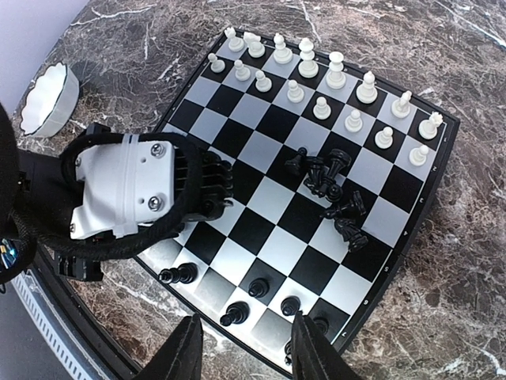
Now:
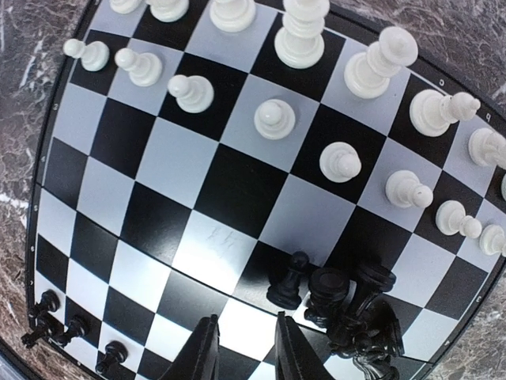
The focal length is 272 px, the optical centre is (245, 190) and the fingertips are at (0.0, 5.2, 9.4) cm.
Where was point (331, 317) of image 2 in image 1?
[318, 179]
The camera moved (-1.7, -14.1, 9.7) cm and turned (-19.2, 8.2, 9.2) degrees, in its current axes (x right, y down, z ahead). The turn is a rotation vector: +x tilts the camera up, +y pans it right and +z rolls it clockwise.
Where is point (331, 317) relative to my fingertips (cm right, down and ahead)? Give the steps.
Match in image 1: (318, 179)
Lens distortion: large, but it mostly cancels out here
Corrected for the turn = (318, 179) rotated by (19.2, -8.2, -9.2) degrees = (271, 75)
Shift in y = 75 - 317 = -242 px
Pixels from centre = 75 - 190 = -115 px
Depth = (focal length · move down - pixels from centre · move ahead) / shift = (272 · (-14.1) - (-115) · 9.7) / (-242) = (-3835.2 - (-1115.5)) / (-242) = -2719.7 / (-242) = 11.2 cm
Right of the camera ≈ 4.0 cm
Down from the camera ≈ 5.9 cm
From the fingertips = (right, down, depth) - fingertips = (4.0, 5.9, 11.2) - (0.0, 5.2, 9.4) = (4.0, 0.7, 1.8) cm
Between the fingers? maybe
